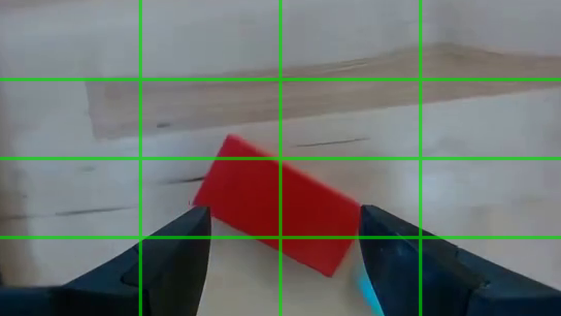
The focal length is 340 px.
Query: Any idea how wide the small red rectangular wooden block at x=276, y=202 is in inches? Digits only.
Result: 1.2
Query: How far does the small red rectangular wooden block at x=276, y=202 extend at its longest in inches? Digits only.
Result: 2.4
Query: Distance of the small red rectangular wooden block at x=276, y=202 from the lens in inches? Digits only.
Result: 4.9
